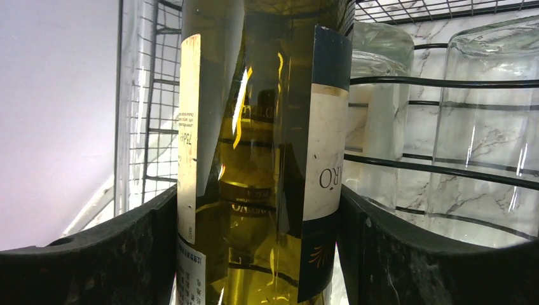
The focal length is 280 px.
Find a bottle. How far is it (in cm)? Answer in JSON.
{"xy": [264, 81], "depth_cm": 9.1}
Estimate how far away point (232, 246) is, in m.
0.098
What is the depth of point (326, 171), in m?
0.100
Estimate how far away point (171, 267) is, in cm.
11.5
